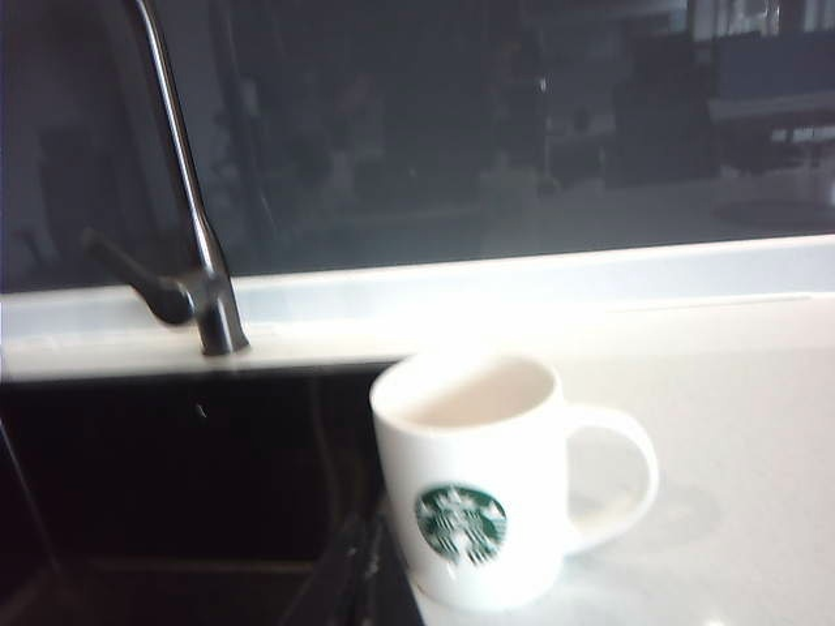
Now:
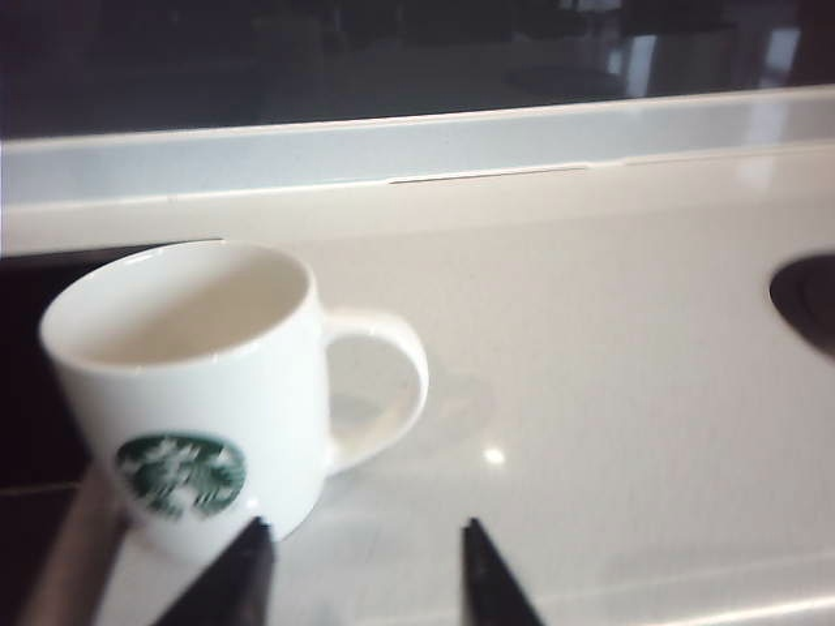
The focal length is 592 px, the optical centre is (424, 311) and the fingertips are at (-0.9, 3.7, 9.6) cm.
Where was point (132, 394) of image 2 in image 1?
[430, 449]
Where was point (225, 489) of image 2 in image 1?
[492, 542]
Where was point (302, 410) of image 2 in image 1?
[550, 484]
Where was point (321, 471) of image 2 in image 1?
[562, 548]
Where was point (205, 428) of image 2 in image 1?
[480, 484]
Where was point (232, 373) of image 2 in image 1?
[500, 442]
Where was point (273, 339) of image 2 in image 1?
[529, 421]
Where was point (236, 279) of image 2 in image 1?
[497, 377]
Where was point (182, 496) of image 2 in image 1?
[462, 541]
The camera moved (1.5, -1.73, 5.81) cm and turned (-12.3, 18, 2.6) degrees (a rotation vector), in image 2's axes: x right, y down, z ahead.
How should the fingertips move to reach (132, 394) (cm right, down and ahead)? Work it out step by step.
Match in image 1: (430, 449)
Lens distortion: small
Without the rotation = (430, 449) rotated by (12.3, -18, -2.6) degrees = (244, 326)
Disparity in x = 244 - 132 = 112 px
Pixels from centre = 244 - 424 = -180 px
Depth = (focal length * move right - pixels from centre * move ahead) / disparity = (592 * 1.5 - (-180) * 5.81) / 112 = (888 - (-1045.8)) / 112 = 1933.8 / 112 = 17.3 cm
Right of the camera = (x - centre x) * depth / focal length = (132 - 424) * 17.3 / 592 = -8.5 cm
Down from the camera = (y - centre y) * depth / focal length = (394 - 311) * 17.3 / 592 = 2.4 cm
Offset = (right, down, depth) - fingertips = (-8.5, 2.4, 17.3) - (-0.9, 3.7, 9.6) = (-7.6, -1.3, 7.7) cm
Is that point where the fingertips would close? no
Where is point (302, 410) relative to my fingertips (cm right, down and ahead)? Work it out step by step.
Match in image 1: (550, 484)
Lens distortion: small
Without the rotation = (550, 484) rotated by (12.3, -18, -2.6) degrees = (365, 348)
Disparity in x = 365 - 302 = 63 px
Pixels from centre = 365 - 424 = -59 px
Depth = (focal length * move right - pixels from centre * move ahead) / disparity = (592 * 1.5 - (-59) * 5.81) / 63 = (888 - (-342.79)) / 63 = 1230.79 / 63 = 19.5 cm
Right of the camera = (x - centre x) * depth / focal length = (302 - 424) * 19.5 / 592 = -4.0 cm
Down from the camera = (y - centre y) * depth / focal length = (410 - 311) * 19.5 / 592 = 3.3 cm
Offset = (right, down, depth) - fingertips = (-4.0, 3.3, 19.5) - (-0.9, 3.7, 9.6) = (-3.1, -0.4, 9.9) cm
Is that point where the fingertips would close? no
